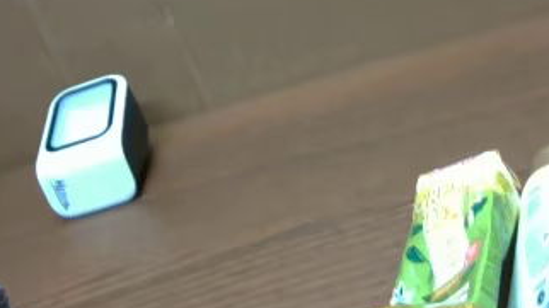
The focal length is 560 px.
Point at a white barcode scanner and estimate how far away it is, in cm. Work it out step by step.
Position in the image: (96, 145)
Opposite edges: (37, 165), (147, 128)
Span in the image = sqrt((147 - 37)^2 + (165 - 128)^2) = 116 px
Actual span ≈ 11.2 cm
Distance from the camera = focal length * actual span / span in the image = 560 * 11.2 / 116 = 54.1 cm
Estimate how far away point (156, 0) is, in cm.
60.2
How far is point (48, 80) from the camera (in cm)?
65.5
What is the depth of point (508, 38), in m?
0.551
